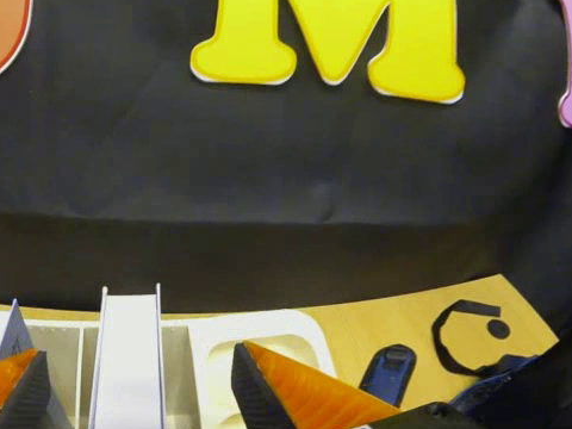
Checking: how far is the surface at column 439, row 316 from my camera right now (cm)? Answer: 58.5 centimetres
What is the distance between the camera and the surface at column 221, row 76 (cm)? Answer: 37.0 centimetres
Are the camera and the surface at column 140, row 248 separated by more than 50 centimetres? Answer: no
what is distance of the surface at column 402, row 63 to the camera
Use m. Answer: 0.408 metres
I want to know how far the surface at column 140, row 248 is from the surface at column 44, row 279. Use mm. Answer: 149 millimetres
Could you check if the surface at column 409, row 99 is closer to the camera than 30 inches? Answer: yes
